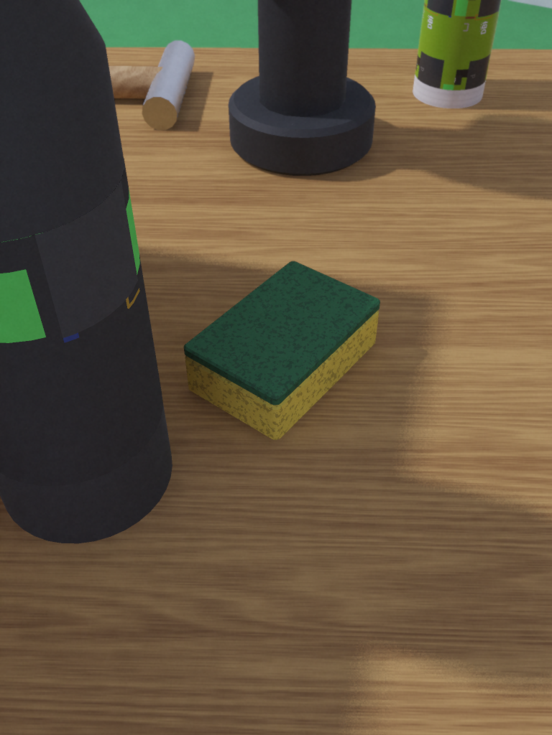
how long is the sponge
Answer in mm.

92

Ignore everything else; how wide is the sponge? Answer in mm.

63

How far does the camera sit from the sponge? Answer in mm.

348

